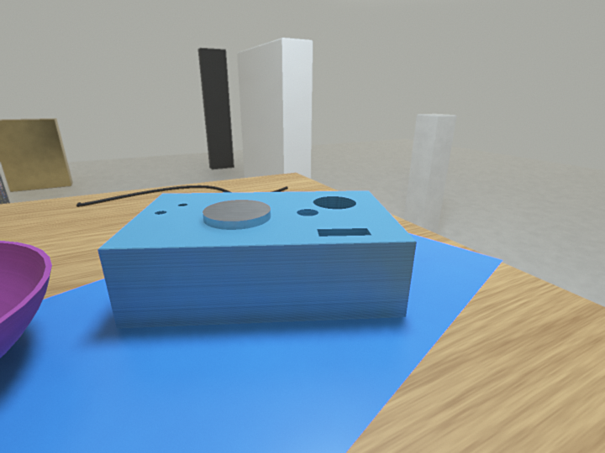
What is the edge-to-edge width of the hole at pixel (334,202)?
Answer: About 3.6 cm.
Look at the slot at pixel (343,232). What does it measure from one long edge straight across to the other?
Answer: About 1.3 cm.
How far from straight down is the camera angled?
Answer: About 68 degrees.
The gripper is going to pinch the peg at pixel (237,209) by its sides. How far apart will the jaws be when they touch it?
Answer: About 4.8 cm.
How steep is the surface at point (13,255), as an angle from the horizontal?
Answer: About 69 degrees.
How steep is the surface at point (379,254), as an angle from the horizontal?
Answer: About 90 degrees.
